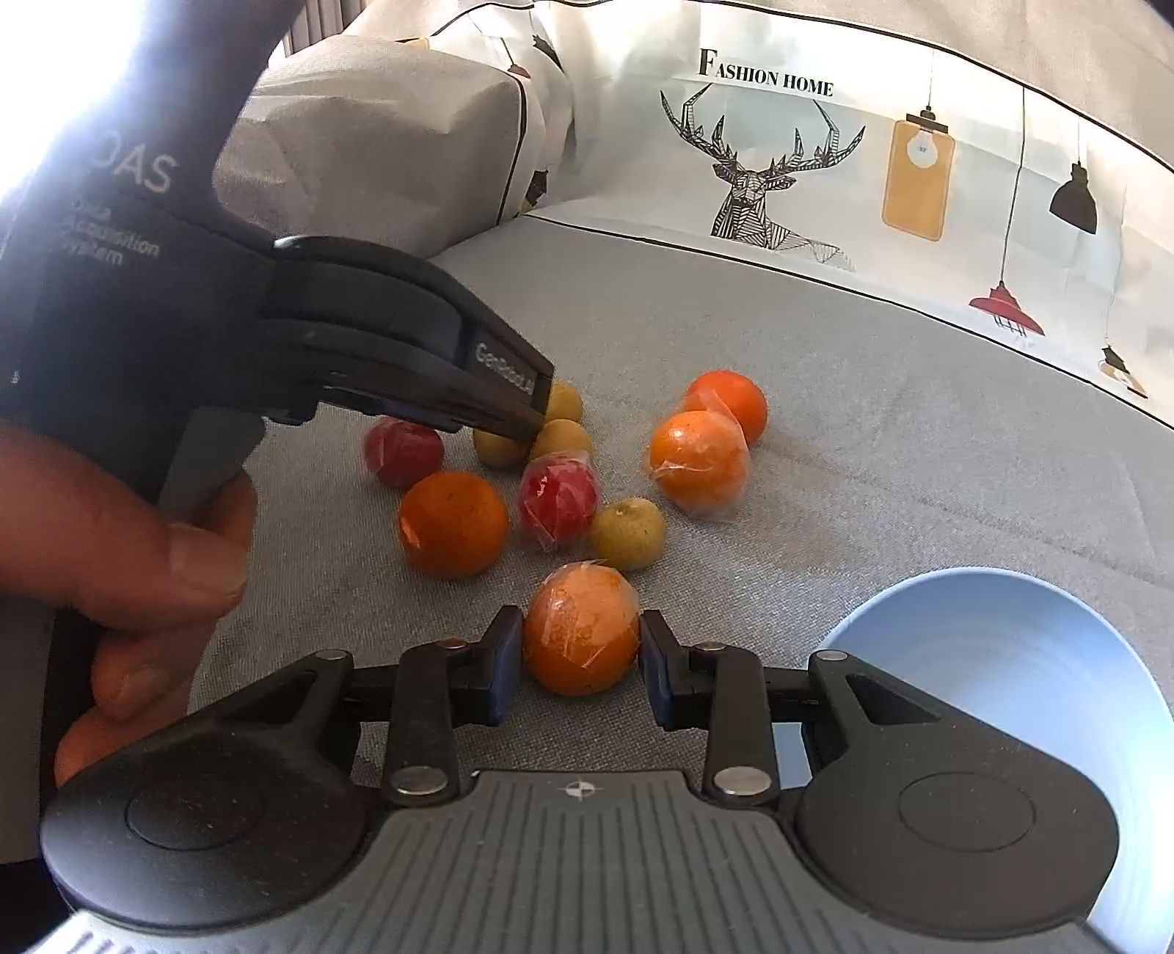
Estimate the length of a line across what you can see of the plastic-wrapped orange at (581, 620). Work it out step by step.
True size ≈ 3.5 cm
Opposite edges: (578, 696), (584, 561)
Apparent size = √((584 − 578)² + (696 − 561)²) = 135 px
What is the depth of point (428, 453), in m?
0.216
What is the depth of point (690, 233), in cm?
41.2
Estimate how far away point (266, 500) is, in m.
0.211
